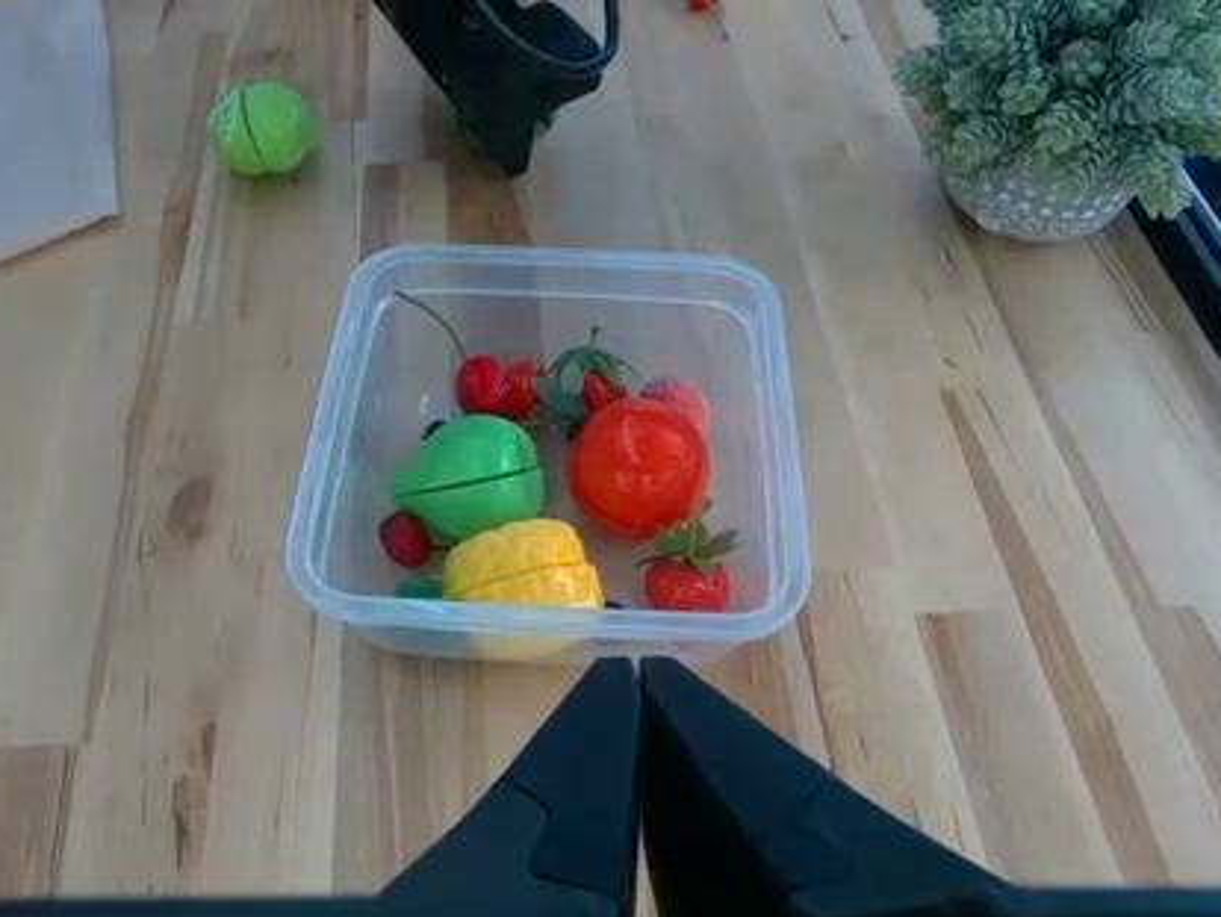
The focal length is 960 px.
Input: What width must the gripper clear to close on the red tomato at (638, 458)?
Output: Something like 53 millimetres.
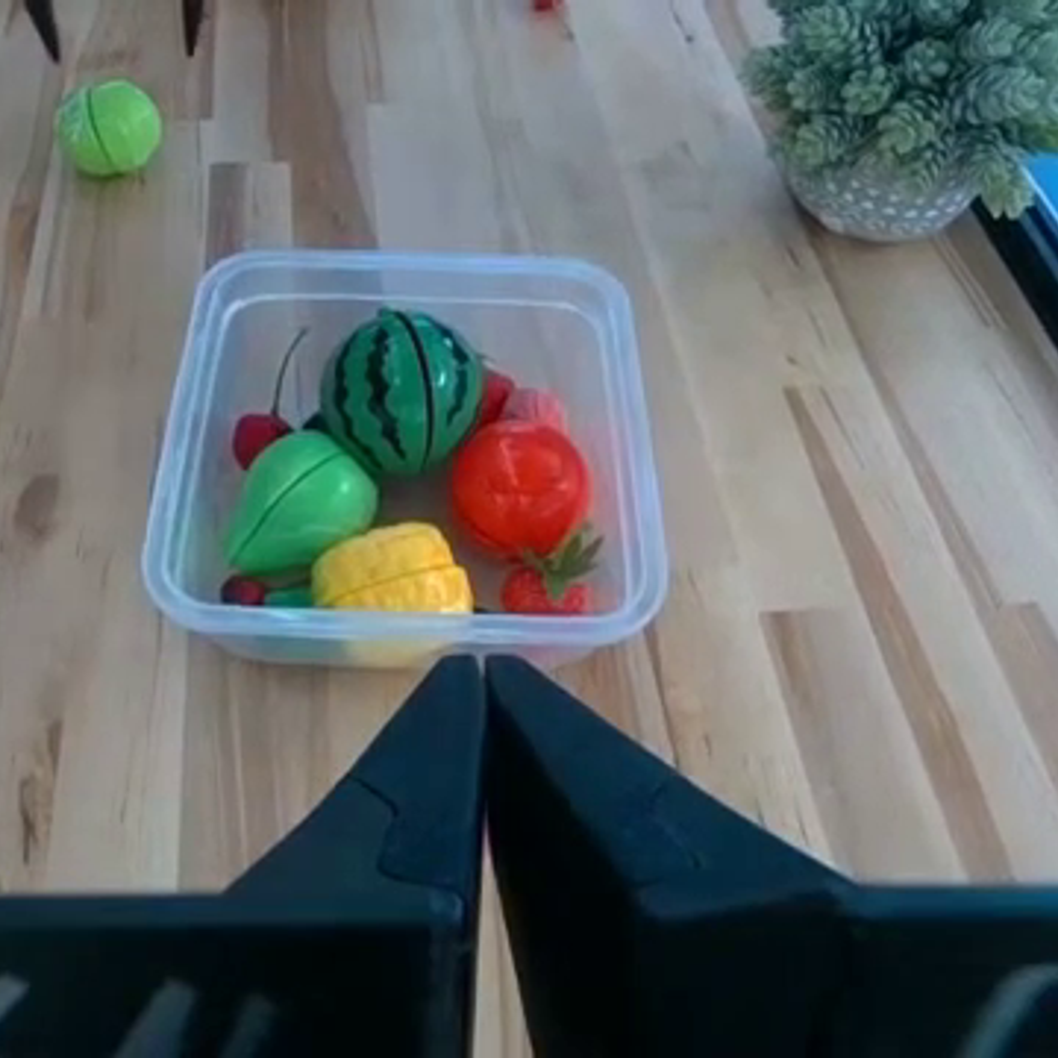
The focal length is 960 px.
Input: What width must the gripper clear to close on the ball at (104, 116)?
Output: Something like 52 millimetres.
